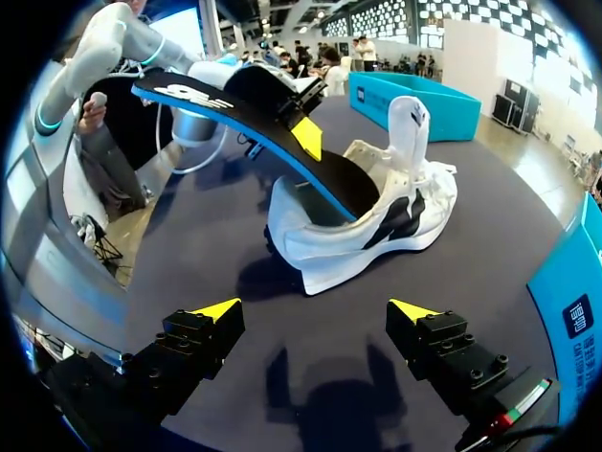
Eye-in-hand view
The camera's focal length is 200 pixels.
Depth to the shoe at (x=379, y=224), please. In inches, please.
=> I'd say 7.0 in.
I need to know which is nearer the camera, the point at (x=185, y=256) or the point at (x=240, y=286).
=> That would be the point at (x=240, y=286).
Tell me the distance from the viewpoint to the point at (x=430, y=293). In inches, please.
=> It's 7.5 in away.
Relative to the camera, is the point at (x=343, y=88) nearer than the point at (x=415, y=189)?
=> No
depth check: the point at (x=294, y=211) vs the point at (x=308, y=317), which is farther
=> That's the point at (x=308, y=317).
Now find how far the shoe at (x=379, y=224) is from the point at (x=343, y=88). In inches, please.
=> Roughly 83.9 in in a straight line.
